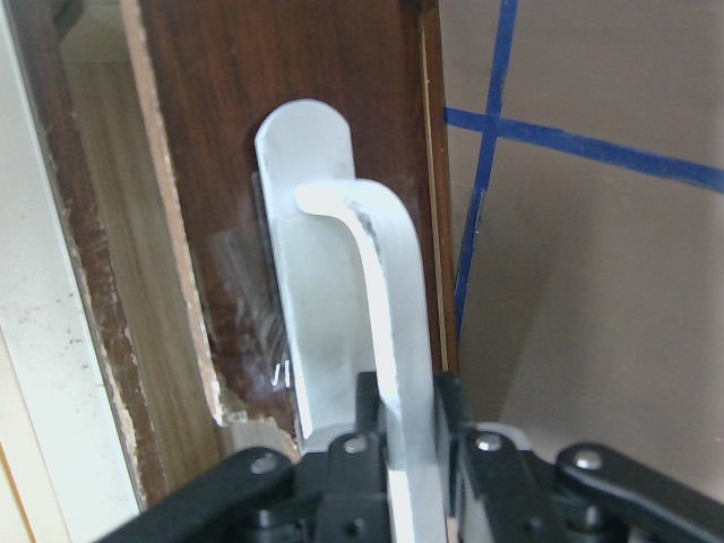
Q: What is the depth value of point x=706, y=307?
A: ~23.0 centimetres
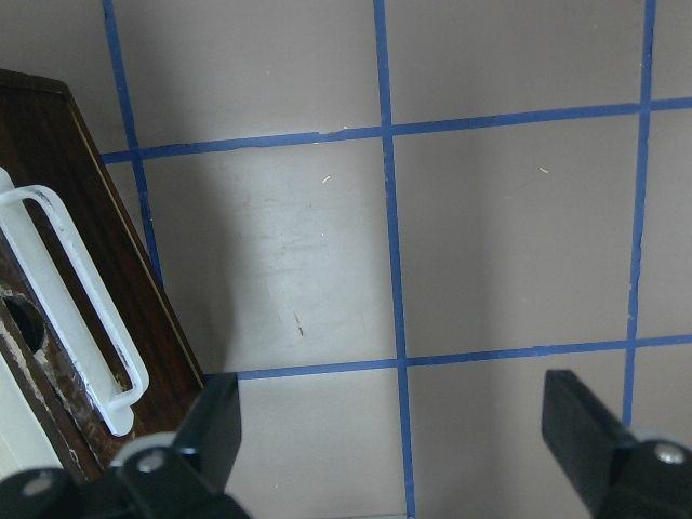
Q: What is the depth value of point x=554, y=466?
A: ~55.8 centimetres
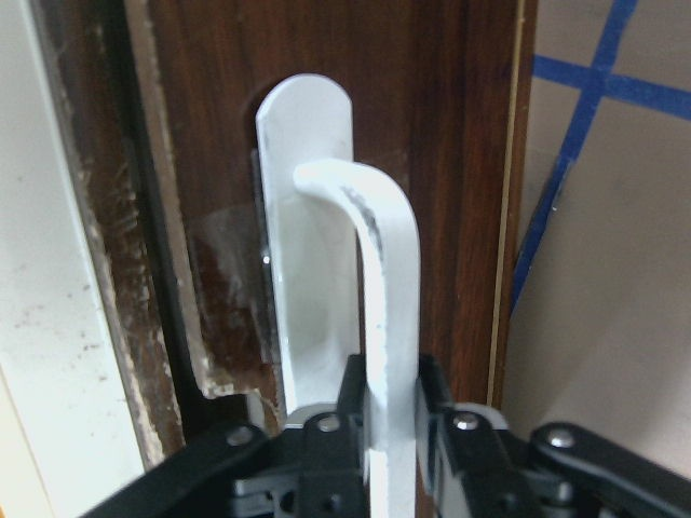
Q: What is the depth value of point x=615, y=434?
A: ~26.7 centimetres
